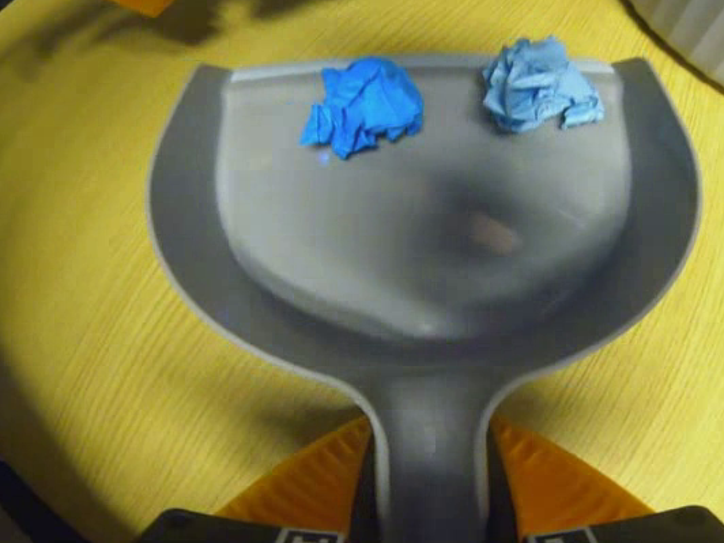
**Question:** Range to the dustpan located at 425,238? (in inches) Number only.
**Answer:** 6.4

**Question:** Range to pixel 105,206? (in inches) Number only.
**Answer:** 7.9

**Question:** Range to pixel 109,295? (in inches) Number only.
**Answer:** 7.4

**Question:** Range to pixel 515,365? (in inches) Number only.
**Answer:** 4.7

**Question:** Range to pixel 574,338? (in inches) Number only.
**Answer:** 4.8

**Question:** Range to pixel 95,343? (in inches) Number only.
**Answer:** 7.2

